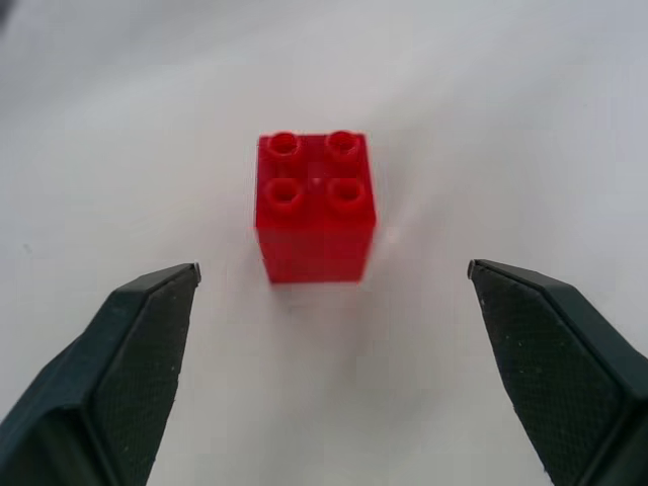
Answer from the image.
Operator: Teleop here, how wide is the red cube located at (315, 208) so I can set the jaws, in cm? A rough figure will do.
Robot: 3 cm
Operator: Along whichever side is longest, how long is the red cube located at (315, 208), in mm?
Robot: 49 mm
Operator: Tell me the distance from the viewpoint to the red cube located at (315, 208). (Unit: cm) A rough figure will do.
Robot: 11 cm
